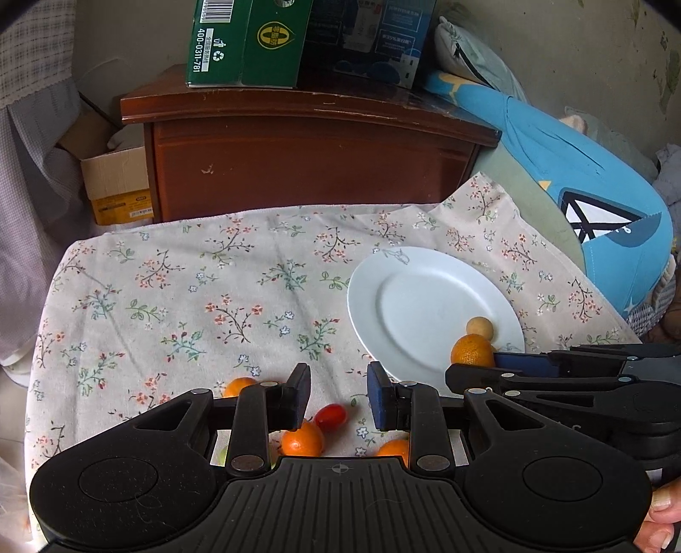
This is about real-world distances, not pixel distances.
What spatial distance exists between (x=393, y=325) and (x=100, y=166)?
18.93 inches

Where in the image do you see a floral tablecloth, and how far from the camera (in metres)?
(212, 297), 0.292 metres

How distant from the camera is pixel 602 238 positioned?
0.27m

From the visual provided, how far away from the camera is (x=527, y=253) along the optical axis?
37.5 cm

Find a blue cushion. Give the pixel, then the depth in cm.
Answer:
[596, 182], 26.8 cm

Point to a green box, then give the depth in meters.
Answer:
(247, 43), 0.225 meters

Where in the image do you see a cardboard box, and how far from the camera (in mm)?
[114,182], 381 mm

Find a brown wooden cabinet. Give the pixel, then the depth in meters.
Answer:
(315, 149), 0.351 meters

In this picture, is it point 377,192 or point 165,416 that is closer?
point 165,416

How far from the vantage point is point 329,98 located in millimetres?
293

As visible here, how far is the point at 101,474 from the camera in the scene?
45 millimetres

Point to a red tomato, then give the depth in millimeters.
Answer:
(330, 417), 221 millimeters

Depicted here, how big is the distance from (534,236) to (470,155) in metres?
0.17

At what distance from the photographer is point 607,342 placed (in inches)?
11.04

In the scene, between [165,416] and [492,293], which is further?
[492,293]

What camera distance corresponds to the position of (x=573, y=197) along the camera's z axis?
0.30 meters

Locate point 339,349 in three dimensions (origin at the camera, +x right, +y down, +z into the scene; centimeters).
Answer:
(-0.2, 5.0, 28.3)

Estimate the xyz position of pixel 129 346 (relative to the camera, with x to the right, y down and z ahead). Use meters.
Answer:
(-0.188, 0.046, 0.234)

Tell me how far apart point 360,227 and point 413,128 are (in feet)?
0.49

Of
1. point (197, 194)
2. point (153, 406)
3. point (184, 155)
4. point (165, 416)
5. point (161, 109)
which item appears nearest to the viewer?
point (165, 416)

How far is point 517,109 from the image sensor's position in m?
0.36

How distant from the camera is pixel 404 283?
1.159 ft

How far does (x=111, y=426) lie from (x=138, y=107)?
0.966ft
